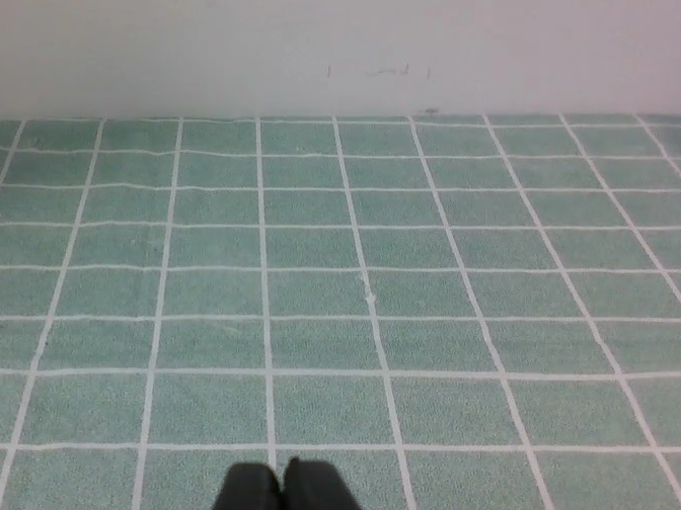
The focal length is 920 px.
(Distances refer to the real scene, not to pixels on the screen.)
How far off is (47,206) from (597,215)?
0.30m

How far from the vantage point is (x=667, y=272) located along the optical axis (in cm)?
47.6

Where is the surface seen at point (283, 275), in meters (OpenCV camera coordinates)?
(-0.028, 0.010, 0.449)

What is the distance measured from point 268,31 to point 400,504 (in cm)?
33.9

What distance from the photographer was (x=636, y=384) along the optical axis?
401 millimetres

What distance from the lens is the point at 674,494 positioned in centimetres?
34.9

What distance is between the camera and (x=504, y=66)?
0.61 metres

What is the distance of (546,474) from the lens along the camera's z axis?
352mm

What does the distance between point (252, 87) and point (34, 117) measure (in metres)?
0.14

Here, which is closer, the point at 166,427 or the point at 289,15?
the point at 166,427

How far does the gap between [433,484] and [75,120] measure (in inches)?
14.02

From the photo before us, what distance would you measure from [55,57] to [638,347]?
1.242 ft

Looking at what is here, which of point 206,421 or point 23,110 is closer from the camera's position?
point 206,421

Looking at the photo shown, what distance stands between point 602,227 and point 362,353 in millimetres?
177

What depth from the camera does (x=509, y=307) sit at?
441 millimetres

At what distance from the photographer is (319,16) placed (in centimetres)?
57.2

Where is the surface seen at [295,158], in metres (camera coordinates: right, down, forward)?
(-0.027, -0.058, 0.554)

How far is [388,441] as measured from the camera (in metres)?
0.36

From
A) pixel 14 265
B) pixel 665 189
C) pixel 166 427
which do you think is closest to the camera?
pixel 166 427

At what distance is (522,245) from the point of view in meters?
0.49

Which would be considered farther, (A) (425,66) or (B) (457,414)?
(A) (425,66)

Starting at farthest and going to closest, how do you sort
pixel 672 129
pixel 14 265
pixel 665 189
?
1. pixel 672 129
2. pixel 665 189
3. pixel 14 265

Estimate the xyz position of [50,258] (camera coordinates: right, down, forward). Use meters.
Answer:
(-0.144, 0.002, 0.445)
